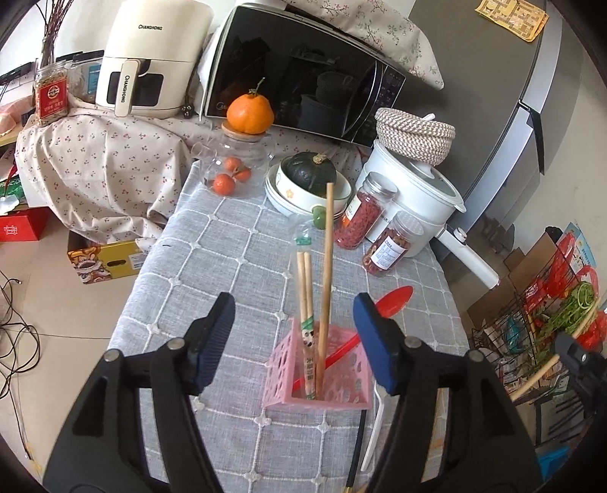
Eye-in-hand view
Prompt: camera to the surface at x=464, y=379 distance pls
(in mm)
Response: 54mm

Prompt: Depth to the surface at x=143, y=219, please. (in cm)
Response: 48cm

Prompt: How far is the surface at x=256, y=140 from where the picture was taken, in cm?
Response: 38cm

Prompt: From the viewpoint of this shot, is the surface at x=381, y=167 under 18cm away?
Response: no

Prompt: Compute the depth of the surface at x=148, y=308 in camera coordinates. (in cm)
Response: 23cm

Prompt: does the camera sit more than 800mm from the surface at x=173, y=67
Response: no

